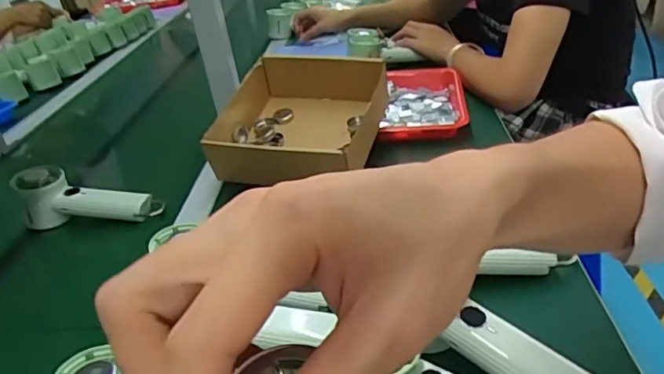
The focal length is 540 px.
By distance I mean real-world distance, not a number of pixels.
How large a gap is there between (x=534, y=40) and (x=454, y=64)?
15.5cm

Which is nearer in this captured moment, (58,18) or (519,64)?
(519,64)

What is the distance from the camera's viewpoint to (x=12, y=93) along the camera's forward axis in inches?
43.95

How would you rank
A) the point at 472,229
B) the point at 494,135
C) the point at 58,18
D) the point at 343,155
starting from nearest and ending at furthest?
the point at 472,229 → the point at 343,155 → the point at 494,135 → the point at 58,18

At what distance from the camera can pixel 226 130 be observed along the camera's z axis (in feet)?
2.42

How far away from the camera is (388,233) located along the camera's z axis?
16.5cm

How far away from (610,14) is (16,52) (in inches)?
51.40

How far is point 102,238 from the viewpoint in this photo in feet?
2.33

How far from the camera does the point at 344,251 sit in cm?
15.7

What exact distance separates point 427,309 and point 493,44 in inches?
37.99

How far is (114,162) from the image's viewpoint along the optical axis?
1.35 meters

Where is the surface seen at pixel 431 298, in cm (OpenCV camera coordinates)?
(3.1, 3.5, 17.1)

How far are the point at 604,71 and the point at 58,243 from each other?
93.7cm

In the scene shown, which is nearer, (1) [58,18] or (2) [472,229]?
(2) [472,229]

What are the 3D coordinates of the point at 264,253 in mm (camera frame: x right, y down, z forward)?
(-18, 18, 147)

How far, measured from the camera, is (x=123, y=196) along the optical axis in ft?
2.24

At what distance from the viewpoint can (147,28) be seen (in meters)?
1.55

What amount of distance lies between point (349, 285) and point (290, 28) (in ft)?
3.88

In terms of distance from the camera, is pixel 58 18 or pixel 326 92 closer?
pixel 326 92

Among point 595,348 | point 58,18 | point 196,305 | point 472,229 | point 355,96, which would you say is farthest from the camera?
point 58,18

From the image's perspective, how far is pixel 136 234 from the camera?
2.312 ft

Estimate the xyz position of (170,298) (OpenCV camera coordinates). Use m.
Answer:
(-0.047, 0.033, 0.158)

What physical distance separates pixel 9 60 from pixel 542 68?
1.20 metres
